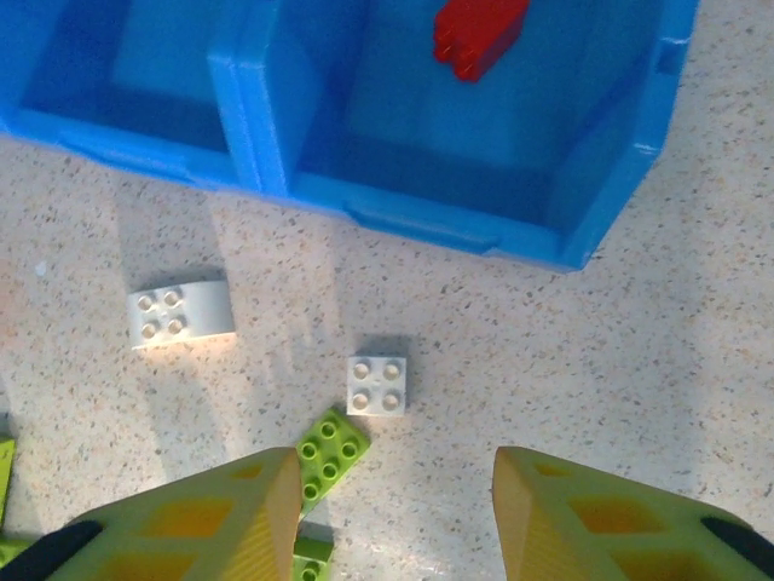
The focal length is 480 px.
**As a shutter curtain closes across the frame starting from the left, which is hidden last, the red lego brick seen at (474, 33) or the lime green plate brick seen at (334, 444)?**
the red lego brick

**Quick one: tapping the red lego brick seen at (474, 33) to move it farther from the lime green plate brick seen at (334, 444). right or left side, as seen in the image?**
left

